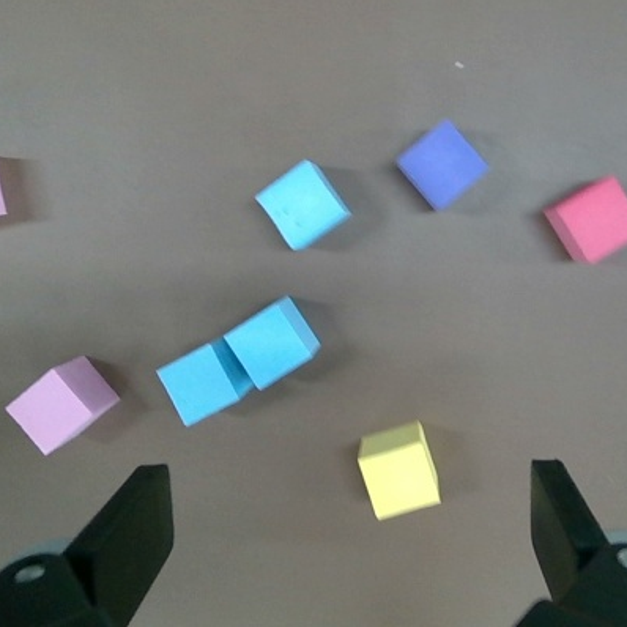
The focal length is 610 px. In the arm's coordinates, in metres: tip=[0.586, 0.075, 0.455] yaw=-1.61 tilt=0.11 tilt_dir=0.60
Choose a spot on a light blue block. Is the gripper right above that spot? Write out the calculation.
Light blue block: at (301, 202)
Where the gripper would land: (405, 296)
Gap right in the image ≈ -0.093 m
Gap up in the image ≈ 0.092 m
Image right, in the arm's axes = (cos(yaw), sin(yaw)) = (cos(-1.61), sin(-1.61)) = (-0.039, -0.999)
Image up, in the arm's axes = (-sin(yaw), cos(yaw)) = (0.999, -0.039)
Move = gap right × image right + gap up × image up = -0.093 × (-0.039, -0.999) + 0.092 × (0.999, -0.039) = (0.096, 0.089) m
Goal = tip + move = (0.586, 0.075) + (0.096, 0.089) = (0.682, 0.164) m
Length of the move = √(0.096² + 0.089²) = 0.131 m
Lined up (within 0.02 m)? 0.131 ≥ 0.02, so no
